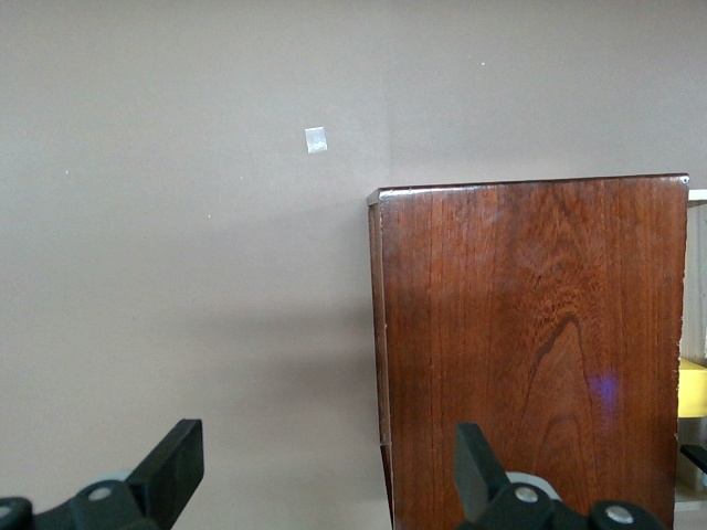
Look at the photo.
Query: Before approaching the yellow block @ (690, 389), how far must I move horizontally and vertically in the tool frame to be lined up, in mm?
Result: In the gripper frame, pointing the fingers straight at the yellow block @ (690, 389) calls for a shift of 339 mm to the right and 78 mm down.
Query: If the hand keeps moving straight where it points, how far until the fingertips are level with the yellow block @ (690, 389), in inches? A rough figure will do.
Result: Estimated 10 in.
